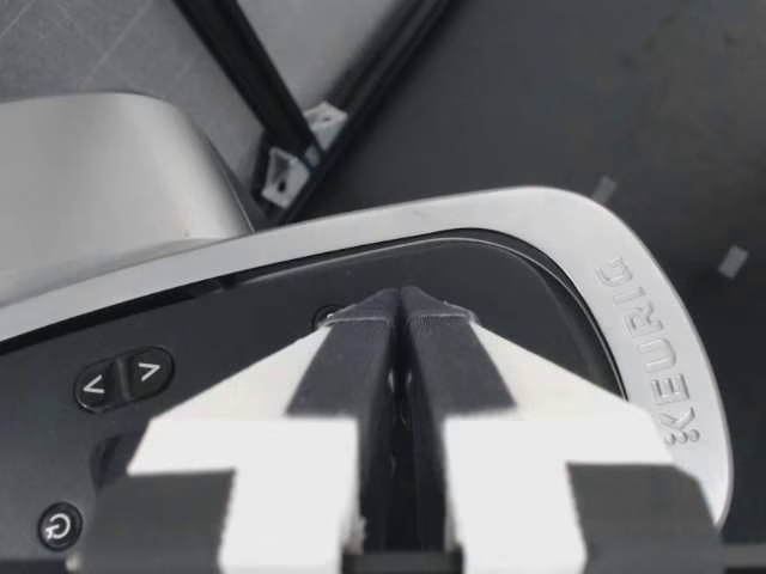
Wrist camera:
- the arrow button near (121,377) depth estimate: 16.3 centimetres
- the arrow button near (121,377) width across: 1.1 centimetres
